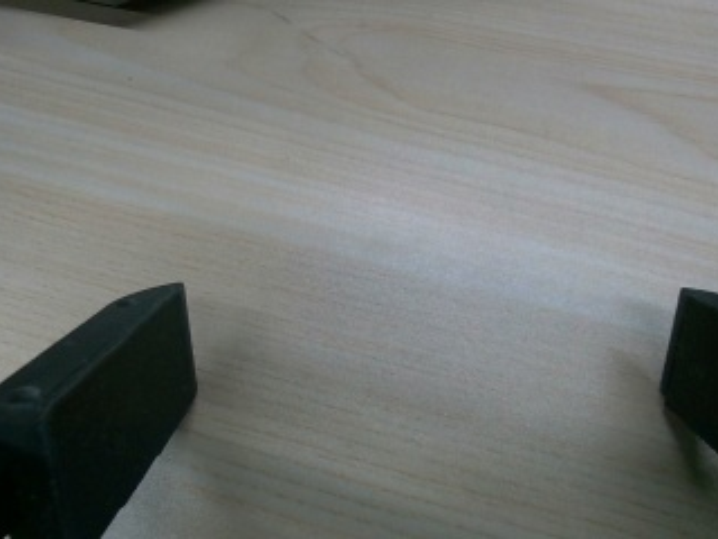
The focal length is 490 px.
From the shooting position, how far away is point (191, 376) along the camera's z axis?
91mm

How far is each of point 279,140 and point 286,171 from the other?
1.3 centimetres

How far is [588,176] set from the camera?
143 mm

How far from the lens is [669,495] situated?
10.1cm

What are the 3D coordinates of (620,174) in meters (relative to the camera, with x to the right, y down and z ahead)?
(0.079, -0.029, 0.144)

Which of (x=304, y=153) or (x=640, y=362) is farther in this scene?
(x=304, y=153)

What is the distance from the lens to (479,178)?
144mm

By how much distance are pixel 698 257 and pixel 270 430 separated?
0.398 feet

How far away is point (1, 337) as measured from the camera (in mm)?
123

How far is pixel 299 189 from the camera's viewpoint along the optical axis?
14.3 centimetres

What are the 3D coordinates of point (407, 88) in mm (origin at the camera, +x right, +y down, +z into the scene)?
(16, -61, 163)

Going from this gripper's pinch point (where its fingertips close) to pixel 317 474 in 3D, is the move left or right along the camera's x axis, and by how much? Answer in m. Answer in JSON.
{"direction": "left", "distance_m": 0.023}

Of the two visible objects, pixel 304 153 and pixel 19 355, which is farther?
pixel 304 153

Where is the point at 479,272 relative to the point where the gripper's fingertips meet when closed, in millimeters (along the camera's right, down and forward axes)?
(18, -8, 17)

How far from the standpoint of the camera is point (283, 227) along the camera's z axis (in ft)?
0.449

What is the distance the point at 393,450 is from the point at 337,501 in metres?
0.016

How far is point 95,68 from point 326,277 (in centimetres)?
11.6

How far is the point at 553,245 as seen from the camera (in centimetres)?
13.2

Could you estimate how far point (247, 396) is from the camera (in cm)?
11.4

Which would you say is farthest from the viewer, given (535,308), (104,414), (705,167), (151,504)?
(705,167)

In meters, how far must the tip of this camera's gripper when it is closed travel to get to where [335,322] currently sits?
0.023

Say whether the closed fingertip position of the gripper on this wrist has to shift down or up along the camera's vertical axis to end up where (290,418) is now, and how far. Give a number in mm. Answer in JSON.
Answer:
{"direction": "down", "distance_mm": 25}

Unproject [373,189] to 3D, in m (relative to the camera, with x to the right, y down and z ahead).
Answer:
(0.004, -0.023, 0.143)

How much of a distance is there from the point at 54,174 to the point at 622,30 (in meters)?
0.200

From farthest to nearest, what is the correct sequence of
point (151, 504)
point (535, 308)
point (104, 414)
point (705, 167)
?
point (705, 167) > point (535, 308) > point (151, 504) > point (104, 414)

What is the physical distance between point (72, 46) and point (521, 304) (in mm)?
176

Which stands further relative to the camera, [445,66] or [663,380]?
[445,66]
